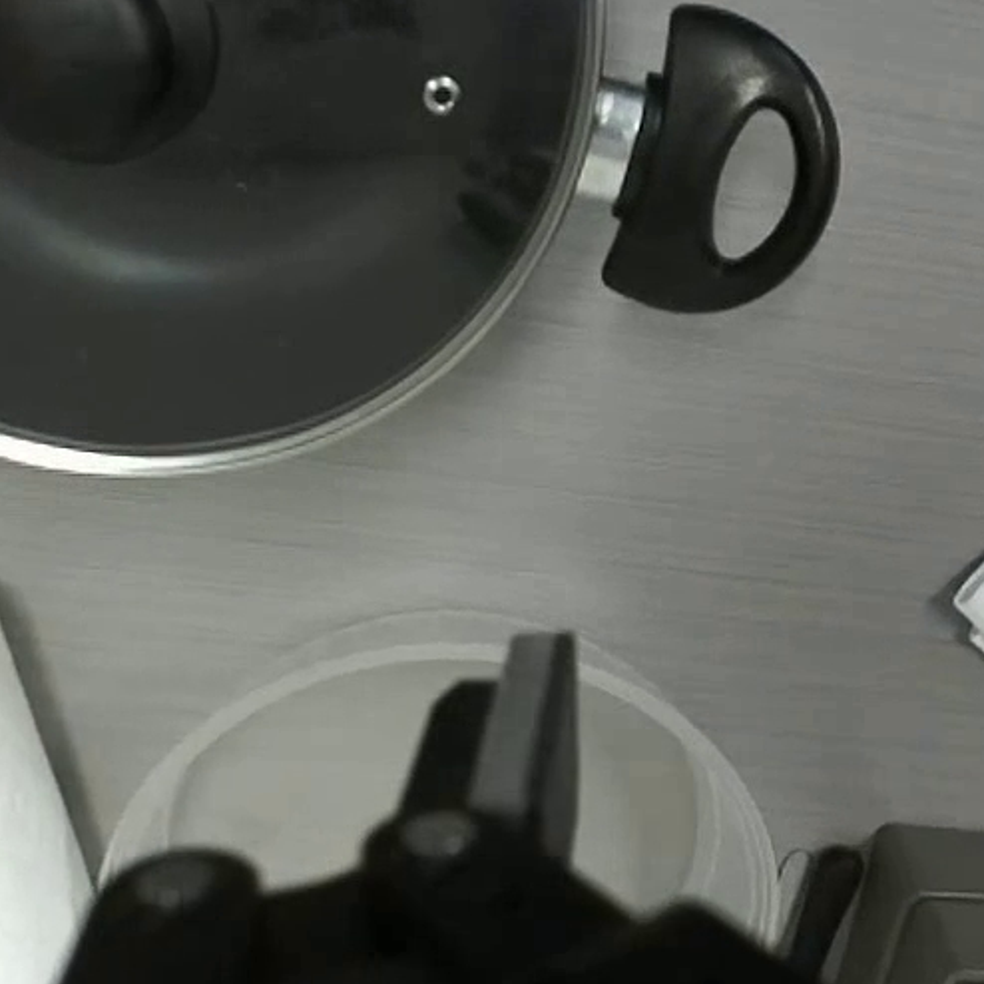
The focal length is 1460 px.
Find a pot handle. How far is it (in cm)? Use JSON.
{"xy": [734, 76], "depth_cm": 38.6}
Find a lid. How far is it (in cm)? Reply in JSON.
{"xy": [96, 80], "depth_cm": 32.2}
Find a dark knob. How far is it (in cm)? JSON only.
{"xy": [78, 0], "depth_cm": 31.4}
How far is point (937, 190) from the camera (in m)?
0.513
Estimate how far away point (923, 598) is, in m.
0.588
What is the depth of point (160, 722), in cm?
57.4
